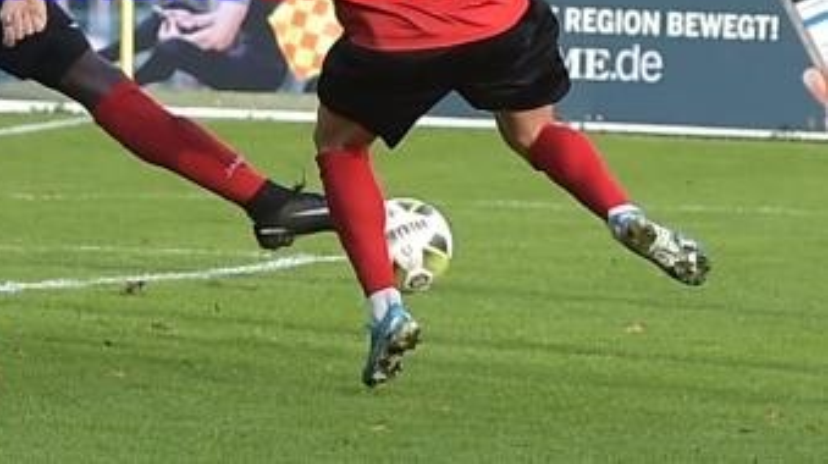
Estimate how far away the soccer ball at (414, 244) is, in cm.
1942.2
